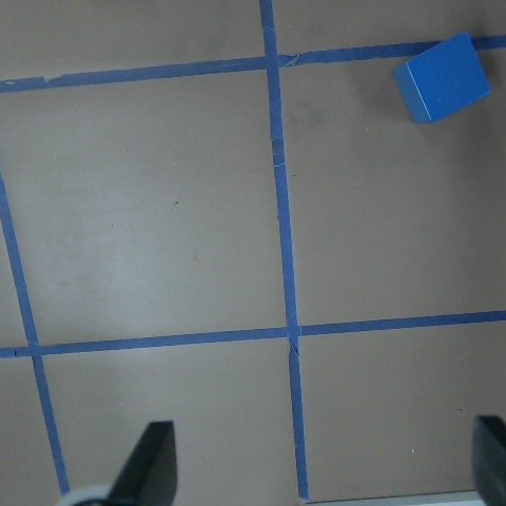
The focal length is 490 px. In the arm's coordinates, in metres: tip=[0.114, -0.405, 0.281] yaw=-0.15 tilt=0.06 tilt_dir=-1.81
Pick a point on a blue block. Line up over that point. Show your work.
Blue block: pixel (443, 79)
Spot straight below the gripper: (300, 262)
Error right in the picture ~ 0.104 m
Error up in the picture ~ 0.145 m
Picture right, in the arm's axes = (cos(yaw), sin(yaw)) = (cos(-0.15), sin(-0.15)) = (0.989, -0.149)
Picture up, in the arm's axes = (-sin(yaw), cos(yaw)) = (0.149, 0.989)
Move = error right * picture right + error up * picture up = 0.104 * (0.989, -0.149) + 0.145 * (0.149, 0.989) = (0.124, 0.128) m
Target = tip + move = (0.114, -0.405) + (0.124, 0.128) = (0.238, -0.277) m
Length of the move = sqrt(0.124**2 + 0.128**2) = 0.178 m
Lined up to begin with (within 0.02 m)? 0.178 >= 0.02, so no
